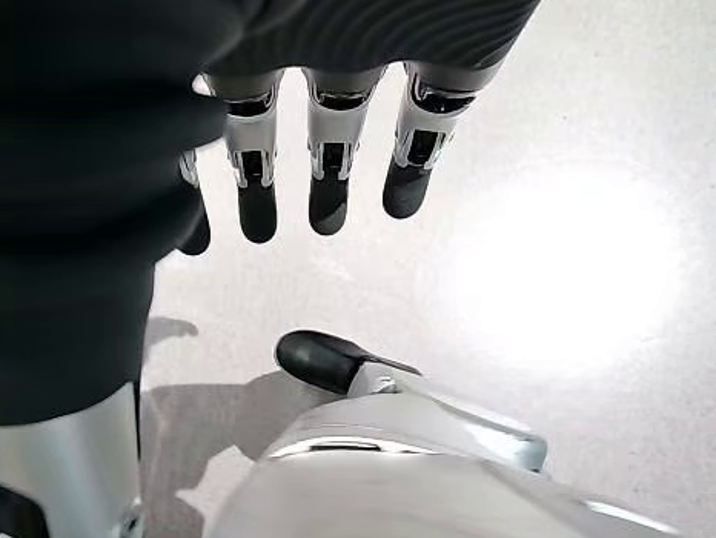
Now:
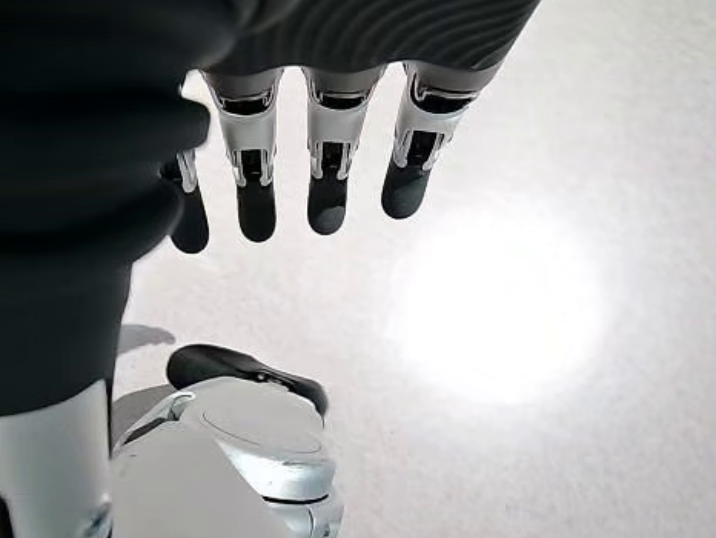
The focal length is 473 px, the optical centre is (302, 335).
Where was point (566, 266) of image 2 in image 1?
[683, 248]
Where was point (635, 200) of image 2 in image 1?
out of view
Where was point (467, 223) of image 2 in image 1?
[577, 212]
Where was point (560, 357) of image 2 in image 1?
[678, 340]
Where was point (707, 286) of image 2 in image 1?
out of view
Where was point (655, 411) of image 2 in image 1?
out of view
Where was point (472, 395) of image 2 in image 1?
[588, 382]
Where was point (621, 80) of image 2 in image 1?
out of view
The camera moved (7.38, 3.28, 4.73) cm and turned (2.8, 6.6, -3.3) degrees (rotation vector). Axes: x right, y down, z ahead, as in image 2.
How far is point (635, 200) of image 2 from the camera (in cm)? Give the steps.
Match in image 1: out of view, so can't triangulate
Depth ~ 58.7 cm
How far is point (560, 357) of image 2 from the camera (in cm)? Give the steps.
Match in image 1: (678, 340)
Lens distortion: small
Corrected for the turn = (678, 340) rotated by (-2.8, -6.6, 3.3) degrees = (596, 380)
Disparity in x = 596 - 560 = 36 px
Pixels from centre = 596 - 302 = 294 px
Depth = (focal length * move right - pixels from centre * move ahead) / disparity = (473 * 7.38 - 294 * 4.73) / 36 = (3490.74 - 1390.62) / 36 = 2100.12 / 36 = 58.3 cm
